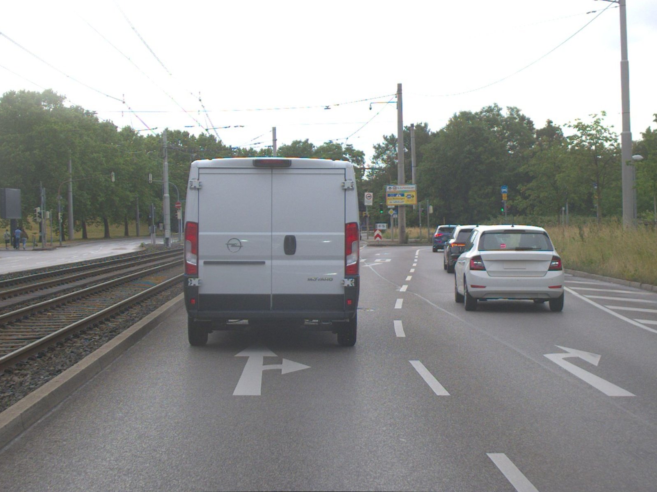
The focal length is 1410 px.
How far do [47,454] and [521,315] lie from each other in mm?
14247

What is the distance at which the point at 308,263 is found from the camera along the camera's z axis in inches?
608

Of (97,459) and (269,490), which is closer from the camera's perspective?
(269,490)

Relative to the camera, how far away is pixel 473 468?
343 inches

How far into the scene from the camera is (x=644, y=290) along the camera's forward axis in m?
30.5

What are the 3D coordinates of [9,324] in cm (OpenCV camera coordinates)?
(-476, 117, 2091)

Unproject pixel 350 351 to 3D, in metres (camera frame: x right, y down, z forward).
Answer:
(0.25, 1.21, 16.23)

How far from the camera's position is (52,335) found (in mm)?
18958

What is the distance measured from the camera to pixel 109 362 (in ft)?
45.8

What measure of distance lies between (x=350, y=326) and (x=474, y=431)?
5513mm

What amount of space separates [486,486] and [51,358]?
8.32 m

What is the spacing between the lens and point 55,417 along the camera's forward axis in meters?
10.6

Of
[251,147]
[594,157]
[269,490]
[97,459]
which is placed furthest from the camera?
[594,157]

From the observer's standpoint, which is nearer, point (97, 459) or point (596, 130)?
point (97, 459)

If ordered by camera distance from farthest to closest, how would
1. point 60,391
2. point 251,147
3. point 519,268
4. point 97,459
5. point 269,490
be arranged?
1. point 519,268
2. point 251,147
3. point 60,391
4. point 97,459
5. point 269,490

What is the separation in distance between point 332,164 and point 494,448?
6.48 meters

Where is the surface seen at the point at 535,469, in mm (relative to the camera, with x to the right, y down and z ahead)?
(1273, 1366, 8674)

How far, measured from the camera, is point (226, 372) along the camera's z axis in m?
14.6

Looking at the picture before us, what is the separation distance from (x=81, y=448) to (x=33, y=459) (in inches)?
24.9

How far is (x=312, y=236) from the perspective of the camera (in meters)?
15.4

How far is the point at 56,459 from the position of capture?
884 centimetres

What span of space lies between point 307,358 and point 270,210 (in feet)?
5.48
